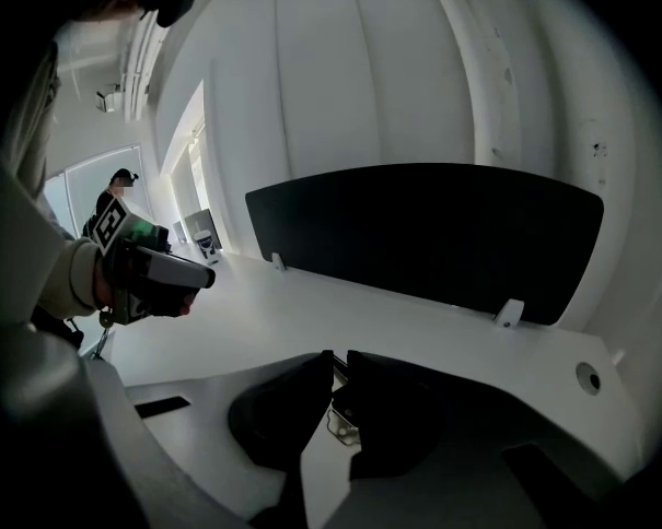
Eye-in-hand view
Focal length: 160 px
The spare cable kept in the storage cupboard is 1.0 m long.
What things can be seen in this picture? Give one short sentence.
A white table with a dark divider panel, a cup, black gripper jaws, a hand holding a device with a square black-and-white marker, and a person in a cap.

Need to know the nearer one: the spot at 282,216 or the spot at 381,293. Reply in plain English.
That's the spot at 381,293.

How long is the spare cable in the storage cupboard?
1.0 m

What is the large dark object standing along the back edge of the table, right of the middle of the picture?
A dark desk divider panel

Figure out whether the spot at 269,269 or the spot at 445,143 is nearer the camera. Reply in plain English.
The spot at 445,143 is nearer.

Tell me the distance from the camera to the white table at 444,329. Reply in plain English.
About 247 millimetres from the camera.

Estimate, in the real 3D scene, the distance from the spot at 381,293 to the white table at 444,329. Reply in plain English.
My estimate is 155 millimetres.

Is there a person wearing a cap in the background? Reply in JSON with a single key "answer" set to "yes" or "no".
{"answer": "yes"}

